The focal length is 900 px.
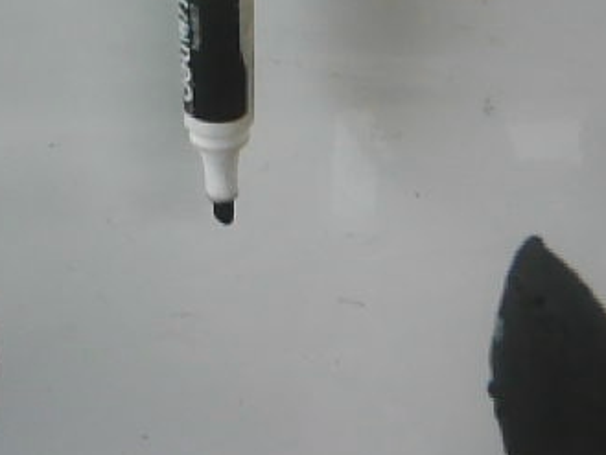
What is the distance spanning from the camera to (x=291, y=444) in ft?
0.983

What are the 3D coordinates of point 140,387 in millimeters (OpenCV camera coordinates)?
(-49, 48, 278)

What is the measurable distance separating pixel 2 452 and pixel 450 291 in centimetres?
15.2

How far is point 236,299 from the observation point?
25.6 cm

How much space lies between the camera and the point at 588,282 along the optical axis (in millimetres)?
260

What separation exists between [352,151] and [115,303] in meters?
0.082

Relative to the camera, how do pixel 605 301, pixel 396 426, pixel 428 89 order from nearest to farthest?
pixel 428 89 → pixel 605 301 → pixel 396 426

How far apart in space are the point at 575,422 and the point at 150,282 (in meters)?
0.169

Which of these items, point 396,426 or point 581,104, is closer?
point 581,104

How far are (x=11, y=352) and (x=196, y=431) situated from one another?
0.211 feet

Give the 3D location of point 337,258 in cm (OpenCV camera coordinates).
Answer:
(0.9, 0.8, 24.8)

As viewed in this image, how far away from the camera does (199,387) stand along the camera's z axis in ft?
0.915

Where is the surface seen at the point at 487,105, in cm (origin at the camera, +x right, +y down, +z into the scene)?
(4.4, -2.9, 21.9)

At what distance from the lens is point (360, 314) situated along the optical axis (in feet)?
0.860

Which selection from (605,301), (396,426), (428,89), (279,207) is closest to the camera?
(428,89)

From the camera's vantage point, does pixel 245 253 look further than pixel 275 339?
No

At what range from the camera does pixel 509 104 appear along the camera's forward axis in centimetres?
21.9

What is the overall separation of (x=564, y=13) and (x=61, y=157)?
4.87 inches

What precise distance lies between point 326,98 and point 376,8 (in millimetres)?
26

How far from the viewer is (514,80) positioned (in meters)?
0.215

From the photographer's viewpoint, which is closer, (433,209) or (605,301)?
(433,209)

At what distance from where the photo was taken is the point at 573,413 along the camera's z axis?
9.6cm

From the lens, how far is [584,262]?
254mm
